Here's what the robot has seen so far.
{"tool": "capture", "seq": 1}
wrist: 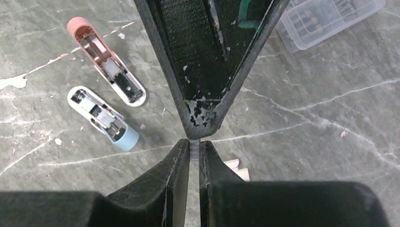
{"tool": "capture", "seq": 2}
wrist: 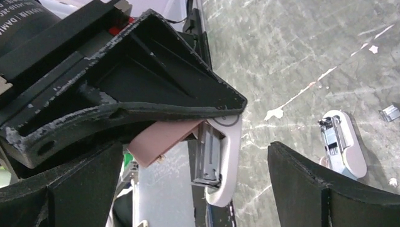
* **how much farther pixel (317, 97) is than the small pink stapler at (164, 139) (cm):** 13.2
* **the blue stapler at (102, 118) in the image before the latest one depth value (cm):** 30.1
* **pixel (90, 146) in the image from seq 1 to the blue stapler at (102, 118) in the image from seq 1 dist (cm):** 4.0
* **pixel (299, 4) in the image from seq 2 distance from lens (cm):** 32.3
